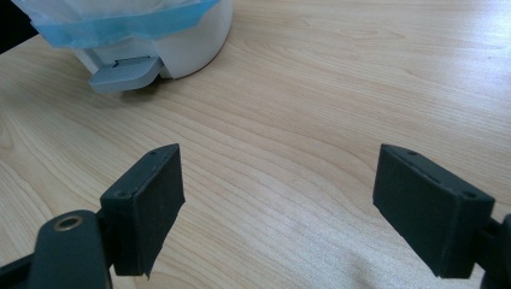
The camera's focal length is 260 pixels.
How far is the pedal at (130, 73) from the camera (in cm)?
25.6
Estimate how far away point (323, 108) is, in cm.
20.6
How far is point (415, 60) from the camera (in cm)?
21.9
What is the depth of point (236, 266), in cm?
14.3
